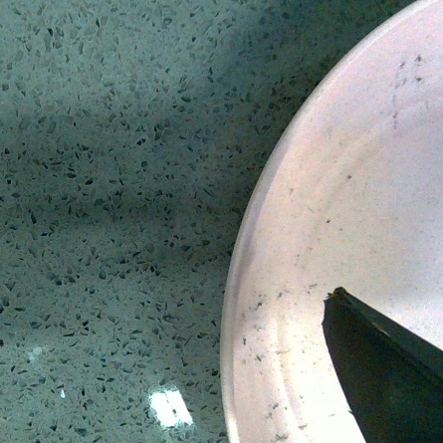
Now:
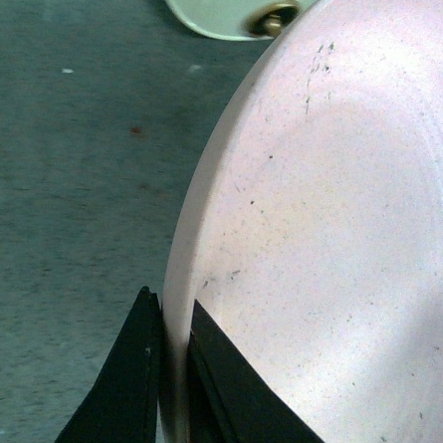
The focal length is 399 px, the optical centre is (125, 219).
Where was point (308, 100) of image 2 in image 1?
moved
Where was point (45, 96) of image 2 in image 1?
out of view
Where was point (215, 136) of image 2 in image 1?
moved
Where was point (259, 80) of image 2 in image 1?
moved
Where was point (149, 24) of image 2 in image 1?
out of view
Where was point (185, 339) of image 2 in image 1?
on the gripper
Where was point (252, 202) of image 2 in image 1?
moved
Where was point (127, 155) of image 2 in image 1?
out of view
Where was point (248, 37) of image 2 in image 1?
out of view
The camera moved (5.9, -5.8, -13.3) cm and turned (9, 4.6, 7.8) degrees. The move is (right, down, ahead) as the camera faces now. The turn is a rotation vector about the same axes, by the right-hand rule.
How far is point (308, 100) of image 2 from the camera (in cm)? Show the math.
Same point in image 1: it moved, so can't triangulate
Depth: about 12.8 cm
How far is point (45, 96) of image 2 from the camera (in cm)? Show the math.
Same point in image 1: out of view, so can't triangulate
Depth: about 29.4 cm
